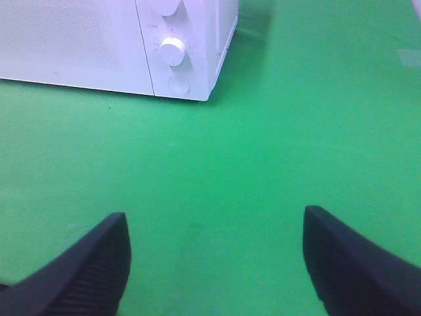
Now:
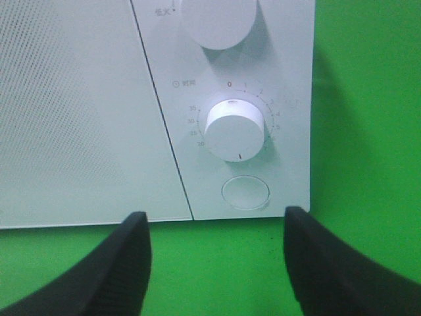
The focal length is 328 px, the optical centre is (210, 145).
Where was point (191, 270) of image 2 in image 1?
[148, 115]
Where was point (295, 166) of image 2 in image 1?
[200, 74]
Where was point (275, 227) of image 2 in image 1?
[193, 105]
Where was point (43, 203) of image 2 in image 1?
[81, 72]
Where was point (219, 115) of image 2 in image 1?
[165, 43]
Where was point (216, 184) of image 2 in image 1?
[165, 77]
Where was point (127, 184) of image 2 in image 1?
[124, 70]
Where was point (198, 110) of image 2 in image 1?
[158, 39]
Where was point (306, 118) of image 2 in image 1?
[204, 51]
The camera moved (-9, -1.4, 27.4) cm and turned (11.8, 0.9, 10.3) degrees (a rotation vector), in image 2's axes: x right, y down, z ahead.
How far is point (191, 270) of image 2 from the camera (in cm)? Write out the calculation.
Match in image 1: (148, 115)
Lens distortion: small
Without the rotation = (148, 115) rotated by (-11.8, -0.9, -10.3) degrees = (144, 195)
Parallax in y = 195 - 270 = -75 px
Pixels from centre = 195 - 145 = 50 px
Depth = (focal length * move down - pixels from centre * move ahead) / parallax = (328 * (-1.4) - 50 * 27.4) / (-75) = (-459.2 - 1370) / (-75) = -1829.2 / (-75) = 24.4 cm
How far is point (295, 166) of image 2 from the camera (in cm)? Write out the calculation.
Match in image 1: (200, 74)
Lens distortion: small
Without the rotation = (200, 74) rotated by (-11.8, -0.9, -10.3) degrees = (189, 146)
Parallax in x = 189 - 295 = -106 px
Pixels from centre = 189 - 210 = -21 px
Depth = (focal length * move right - pixels from centre * move ahead) / parallax = (328 * (-9) - (-21) * 27.4) / (-106) = (-2952 - (-575.4)) / (-106) = -2376.6 / (-106) = 22.4 cm
